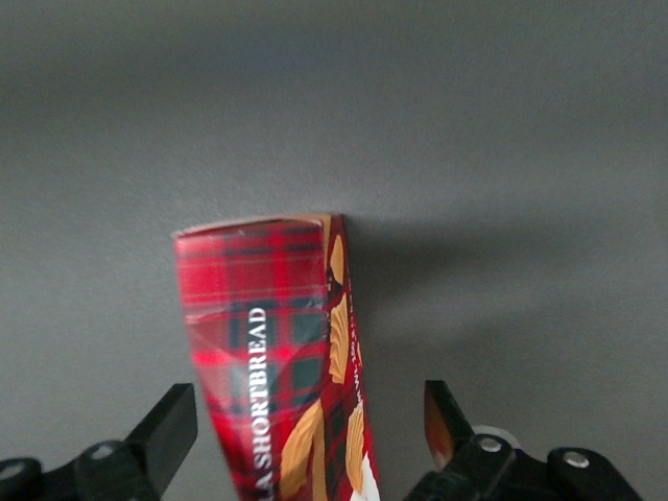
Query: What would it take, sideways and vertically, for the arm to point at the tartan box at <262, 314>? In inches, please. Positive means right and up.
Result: [-0.3, 1.8]
